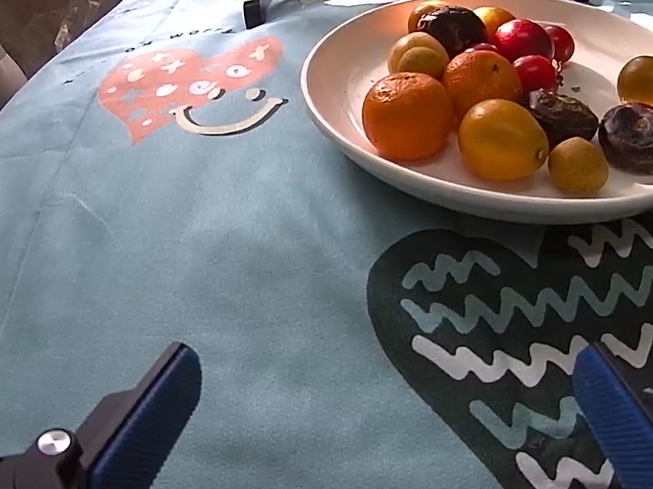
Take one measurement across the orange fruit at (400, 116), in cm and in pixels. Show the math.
True size ~ 4.4 cm
Edges: (362, 121), (452, 111)
Size in the image = sqrt((452 - 362)**2 + (121 - 111)**2) = 91 px
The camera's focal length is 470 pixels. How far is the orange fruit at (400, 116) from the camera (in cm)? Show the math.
Depth = focal length * true size / size in the image = 470 * 4.4 / 91 = 22.7 cm
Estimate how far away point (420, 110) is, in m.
0.218
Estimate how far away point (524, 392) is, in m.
0.154
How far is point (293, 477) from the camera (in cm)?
13.7
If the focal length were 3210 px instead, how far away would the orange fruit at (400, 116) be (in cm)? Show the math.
Depth = focal length * true size / size in the image = 3210 * 4.4 / 91 = 155.2 cm
